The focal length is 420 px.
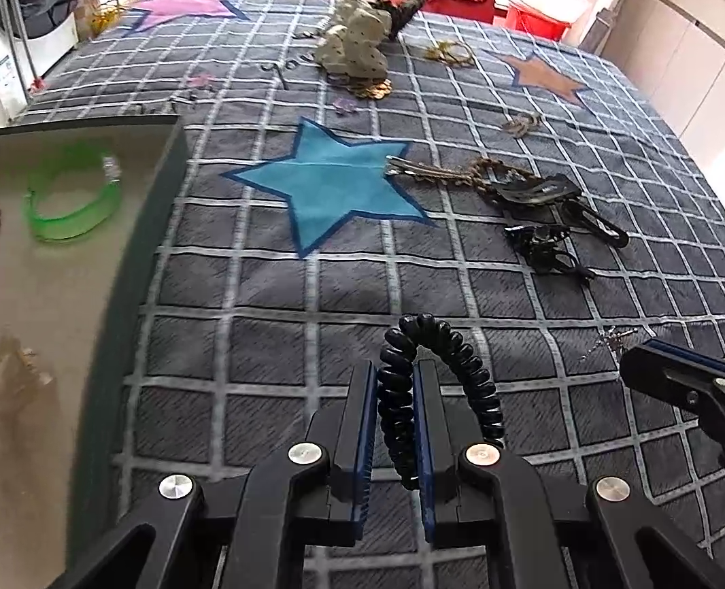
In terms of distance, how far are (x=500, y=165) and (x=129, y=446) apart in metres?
0.302

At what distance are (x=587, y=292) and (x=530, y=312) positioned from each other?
52 mm

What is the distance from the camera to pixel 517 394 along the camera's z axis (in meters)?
0.200

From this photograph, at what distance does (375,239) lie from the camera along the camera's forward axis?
24.5 centimetres

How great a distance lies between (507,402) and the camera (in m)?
0.197

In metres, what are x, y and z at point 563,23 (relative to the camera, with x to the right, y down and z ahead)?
(0.900, -1.230, 1.462)

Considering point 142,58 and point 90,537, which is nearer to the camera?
point 90,537

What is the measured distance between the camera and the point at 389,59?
383mm

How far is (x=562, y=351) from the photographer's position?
0.215 metres

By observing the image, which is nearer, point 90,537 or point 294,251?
point 90,537

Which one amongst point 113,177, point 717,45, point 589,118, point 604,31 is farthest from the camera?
point 604,31

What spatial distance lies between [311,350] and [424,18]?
509 mm

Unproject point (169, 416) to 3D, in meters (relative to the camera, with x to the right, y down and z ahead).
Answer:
(-0.088, 0.056, 0.172)

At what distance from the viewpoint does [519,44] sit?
1.597 feet

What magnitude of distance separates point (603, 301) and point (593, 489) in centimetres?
21.2

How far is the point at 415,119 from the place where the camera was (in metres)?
0.324

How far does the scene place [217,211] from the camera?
9.52 inches

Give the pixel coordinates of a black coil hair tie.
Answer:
(446, 379)
